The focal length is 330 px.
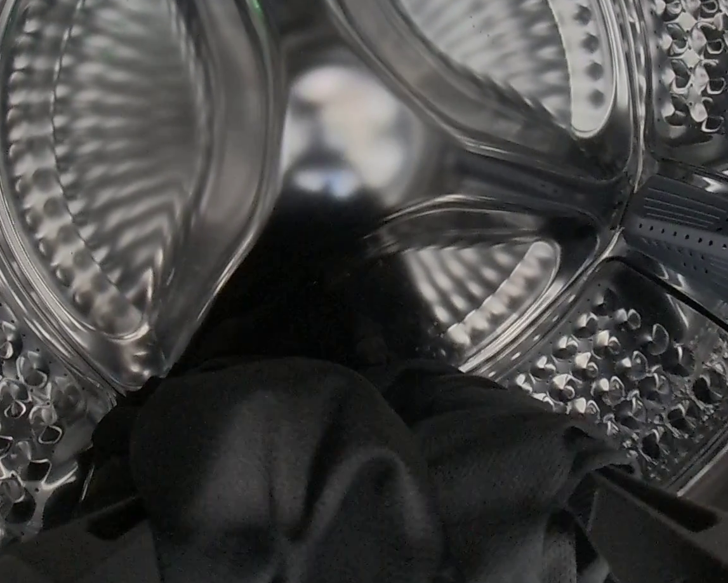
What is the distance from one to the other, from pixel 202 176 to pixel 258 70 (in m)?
0.057

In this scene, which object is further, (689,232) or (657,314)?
(657,314)

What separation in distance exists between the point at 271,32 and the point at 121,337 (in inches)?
8.10

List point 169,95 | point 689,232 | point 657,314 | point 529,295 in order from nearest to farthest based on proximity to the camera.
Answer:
point 169,95, point 689,232, point 657,314, point 529,295

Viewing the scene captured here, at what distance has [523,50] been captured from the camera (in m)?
0.171

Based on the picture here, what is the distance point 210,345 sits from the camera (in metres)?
0.199

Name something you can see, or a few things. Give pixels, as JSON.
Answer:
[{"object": "dark garment", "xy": [320, 466]}, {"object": "drum", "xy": [104, 122]}]

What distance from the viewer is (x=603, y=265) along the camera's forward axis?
0.263 metres

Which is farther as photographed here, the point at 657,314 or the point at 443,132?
the point at 657,314

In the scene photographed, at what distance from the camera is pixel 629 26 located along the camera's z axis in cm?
17.1

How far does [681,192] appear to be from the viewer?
0.177 m

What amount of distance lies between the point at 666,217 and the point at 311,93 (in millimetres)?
245

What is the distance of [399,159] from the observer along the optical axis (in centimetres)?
16.9

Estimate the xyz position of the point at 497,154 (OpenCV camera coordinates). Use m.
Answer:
(0.081, -0.085, 0.184)

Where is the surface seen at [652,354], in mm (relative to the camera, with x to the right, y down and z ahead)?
(226, 50, 200)

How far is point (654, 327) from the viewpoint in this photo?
20.5cm

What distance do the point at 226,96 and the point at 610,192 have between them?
29.1 centimetres

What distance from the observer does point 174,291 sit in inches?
7.00
